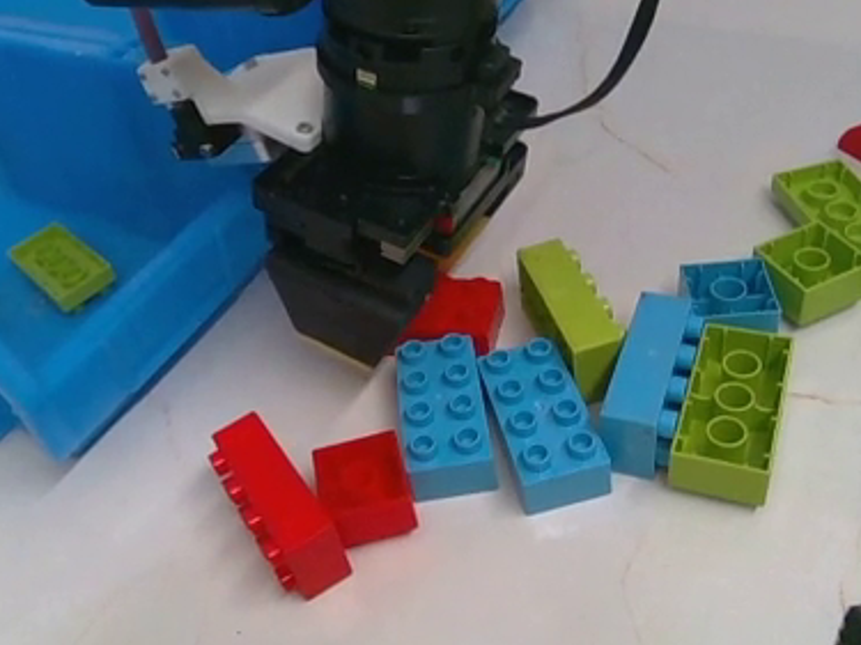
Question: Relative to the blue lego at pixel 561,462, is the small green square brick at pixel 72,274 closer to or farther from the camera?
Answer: farther

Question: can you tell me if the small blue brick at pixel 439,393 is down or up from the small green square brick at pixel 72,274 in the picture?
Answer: down

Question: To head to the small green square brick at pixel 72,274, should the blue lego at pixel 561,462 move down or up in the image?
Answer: up

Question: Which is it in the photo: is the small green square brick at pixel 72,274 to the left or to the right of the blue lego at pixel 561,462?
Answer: left

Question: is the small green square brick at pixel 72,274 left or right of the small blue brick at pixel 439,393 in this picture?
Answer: left

